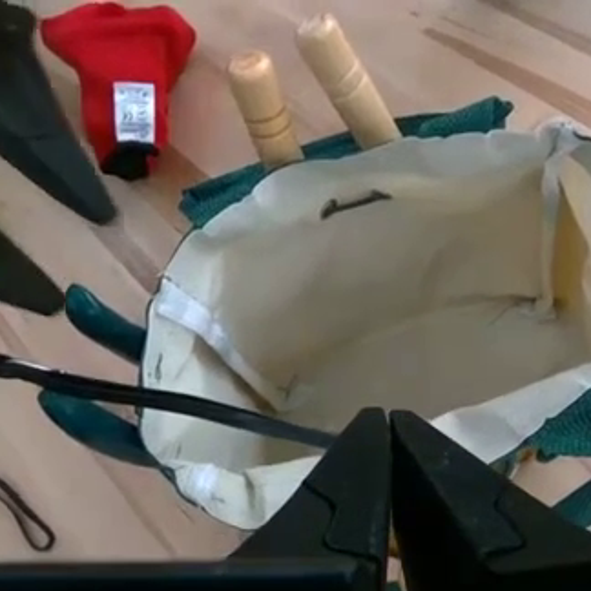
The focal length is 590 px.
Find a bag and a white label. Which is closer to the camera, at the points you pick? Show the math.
Bag: at (431, 329), depth: about 34.4 cm
White label: at (132, 92), depth: about 39.5 cm
Comparison: 34.4 < 39.5
Closer: bag
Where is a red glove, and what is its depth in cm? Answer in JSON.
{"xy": [128, 46], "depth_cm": 41.5}
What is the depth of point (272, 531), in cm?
6.2
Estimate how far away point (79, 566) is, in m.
0.035
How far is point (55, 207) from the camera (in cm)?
45.4
